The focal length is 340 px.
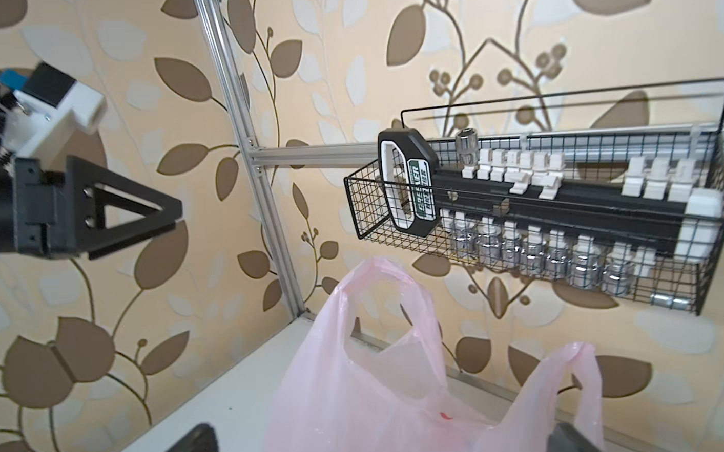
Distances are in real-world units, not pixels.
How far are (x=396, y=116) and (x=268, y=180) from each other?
1.419 feet

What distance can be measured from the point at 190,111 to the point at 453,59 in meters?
0.580

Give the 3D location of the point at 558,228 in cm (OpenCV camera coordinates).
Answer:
(18.0, 0.2, 30.4)

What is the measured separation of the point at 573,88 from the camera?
15.78 inches

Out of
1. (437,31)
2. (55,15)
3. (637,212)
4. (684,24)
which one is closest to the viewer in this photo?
(637,212)

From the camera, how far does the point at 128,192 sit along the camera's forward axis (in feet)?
0.909

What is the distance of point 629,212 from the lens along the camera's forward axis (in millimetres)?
257

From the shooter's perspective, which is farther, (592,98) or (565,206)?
(592,98)

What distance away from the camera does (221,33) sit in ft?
2.596

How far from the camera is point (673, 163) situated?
342mm

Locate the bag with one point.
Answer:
[359, 427]

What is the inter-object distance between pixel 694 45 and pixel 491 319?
0.422m

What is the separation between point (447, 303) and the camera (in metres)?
0.636

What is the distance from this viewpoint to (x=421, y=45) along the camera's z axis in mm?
507

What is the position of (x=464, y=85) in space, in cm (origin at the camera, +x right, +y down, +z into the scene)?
(14.5, -18.3, 48.4)

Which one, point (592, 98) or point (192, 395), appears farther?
point (192, 395)

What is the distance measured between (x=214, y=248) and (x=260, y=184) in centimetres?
18.5

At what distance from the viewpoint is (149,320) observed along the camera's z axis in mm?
750
